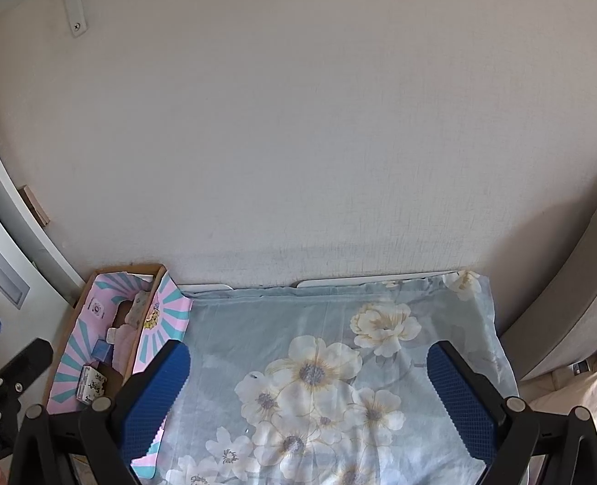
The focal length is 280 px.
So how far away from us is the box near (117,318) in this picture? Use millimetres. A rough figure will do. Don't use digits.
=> Four hundred sixty-seven millimetres.
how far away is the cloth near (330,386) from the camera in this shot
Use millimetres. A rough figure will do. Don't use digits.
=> Three hundred seventy-one millimetres.
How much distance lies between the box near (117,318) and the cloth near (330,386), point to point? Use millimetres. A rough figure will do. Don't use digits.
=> Four hundred twenty-eight millimetres.
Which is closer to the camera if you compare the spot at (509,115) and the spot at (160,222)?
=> The spot at (509,115).
